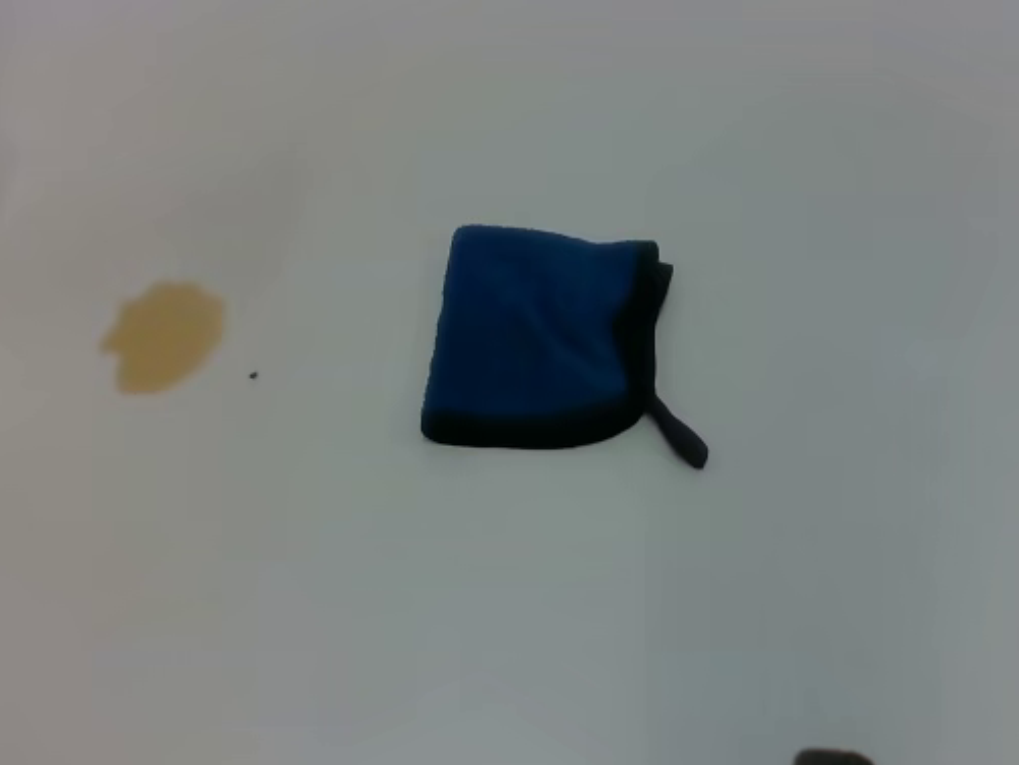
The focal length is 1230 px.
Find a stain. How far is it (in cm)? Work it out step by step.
Location: (167, 334)
Opposite edges: (118, 364), (220, 301)
Span in pixels = √((220 − 118)² + (364 − 301)²) = 120 px
Actual span ≈ 5.7 cm
Depth = focal length × actual span ÷ span in pixels = 1230 × 5.7 ÷ 120 = 58.4 cm
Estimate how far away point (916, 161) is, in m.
0.663
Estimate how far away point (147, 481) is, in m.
0.556
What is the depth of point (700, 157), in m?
0.666
